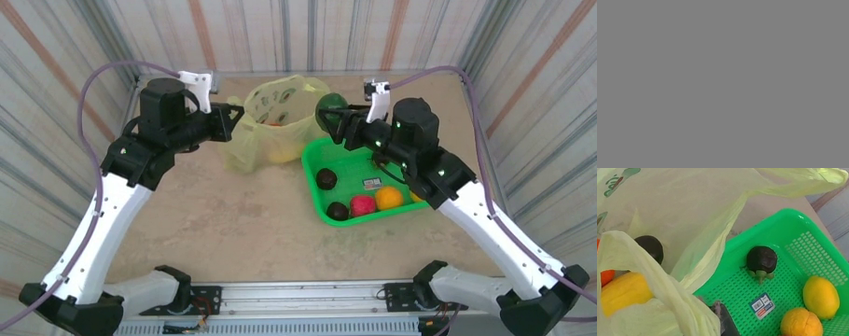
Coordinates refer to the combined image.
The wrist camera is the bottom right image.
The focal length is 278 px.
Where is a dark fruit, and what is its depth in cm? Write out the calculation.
Location: (762, 259)
Endpoints: (761, 246), (761, 282)
Size in pixels = 282 - 246 = 36 px
Actual size ≈ 7.2 cm
Distance from the camera = focal length * actual size / size in pixels = 278 * 7.2 / 36 = 55.6 cm
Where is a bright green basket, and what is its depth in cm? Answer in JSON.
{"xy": [794, 219], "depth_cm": 60.3}
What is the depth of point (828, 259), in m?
0.588
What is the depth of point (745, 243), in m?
0.504
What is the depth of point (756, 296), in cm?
54.9
